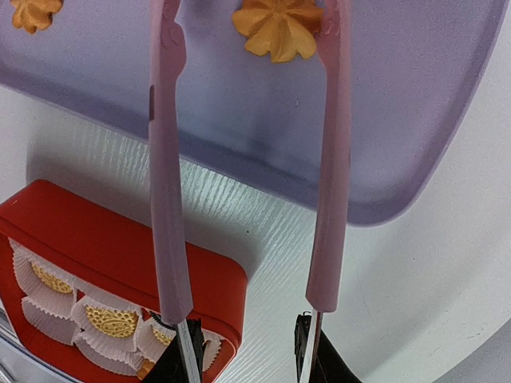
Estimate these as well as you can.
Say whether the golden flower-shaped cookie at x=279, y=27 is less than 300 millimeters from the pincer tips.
Yes.
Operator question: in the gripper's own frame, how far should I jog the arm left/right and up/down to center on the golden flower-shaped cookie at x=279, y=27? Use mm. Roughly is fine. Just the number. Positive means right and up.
[15, 106]
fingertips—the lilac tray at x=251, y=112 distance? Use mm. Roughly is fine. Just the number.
102
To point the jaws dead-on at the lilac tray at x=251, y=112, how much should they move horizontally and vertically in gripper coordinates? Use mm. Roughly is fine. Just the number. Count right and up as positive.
[2, 64]
